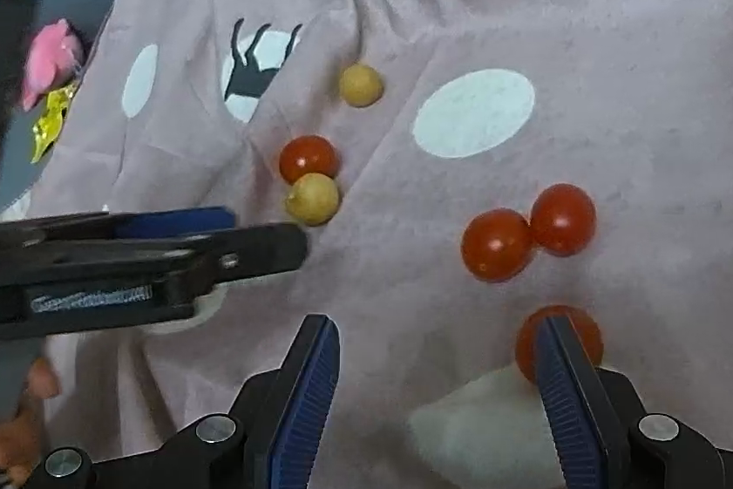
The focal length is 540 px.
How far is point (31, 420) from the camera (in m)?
0.14
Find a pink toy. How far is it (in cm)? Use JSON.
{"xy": [53, 56], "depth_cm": 59.5}
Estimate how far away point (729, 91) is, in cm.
21.3
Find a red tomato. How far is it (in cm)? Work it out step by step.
Location: (494, 245)
Opposite edges: (461, 257), (530, 234)
Span in the image = sqrt((530 - 461)^2 + (257 - 234)^2) = 73 px
Physical span ≈ 2.7 cm
Depth = focal length * physical span / span in the image = 540 * 2.7 / 73 = 20.0 cm
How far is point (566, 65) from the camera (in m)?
0.28
